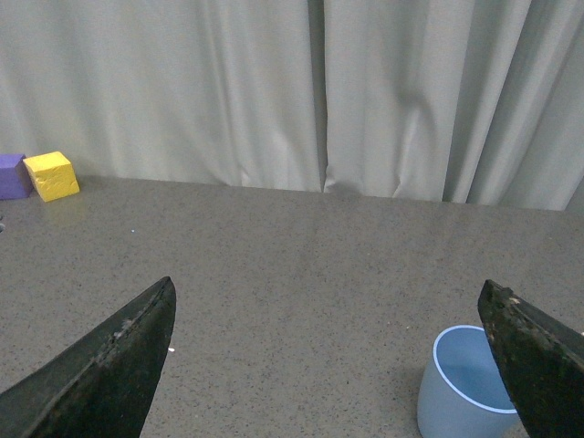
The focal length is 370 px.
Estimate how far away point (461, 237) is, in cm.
60.9
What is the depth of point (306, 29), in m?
0.549
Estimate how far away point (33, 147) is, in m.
0.674
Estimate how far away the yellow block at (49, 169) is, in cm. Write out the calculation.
True size ≈ 7.9 cm
Edges: (44, 154), (59, 197)
Apparent size = √((59 - 44)² + (197 - 154)²) = 46 px
Depth = focal length · true size / apparent size = 370 · 7.9 / 46 = 63.5 cm
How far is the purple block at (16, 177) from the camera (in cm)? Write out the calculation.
True size ≈ 7.6 cm
Edges: (16, 154), (16, 198)
Apparent size = 198 - 154 = 44 px
Depth = focal length · true size / apparent size = 370 · 7.6 / 44 = 63.9 cm
